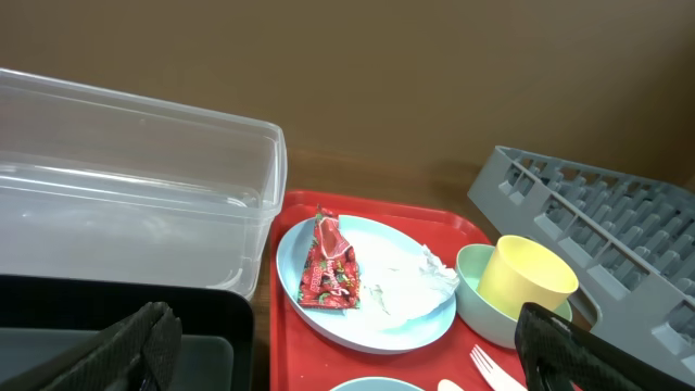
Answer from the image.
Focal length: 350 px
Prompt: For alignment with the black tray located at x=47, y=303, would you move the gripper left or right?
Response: left

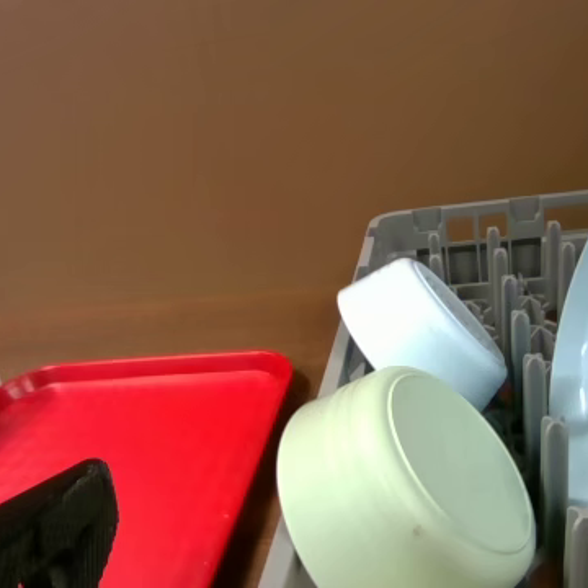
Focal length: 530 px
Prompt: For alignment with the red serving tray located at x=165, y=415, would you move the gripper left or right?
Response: left

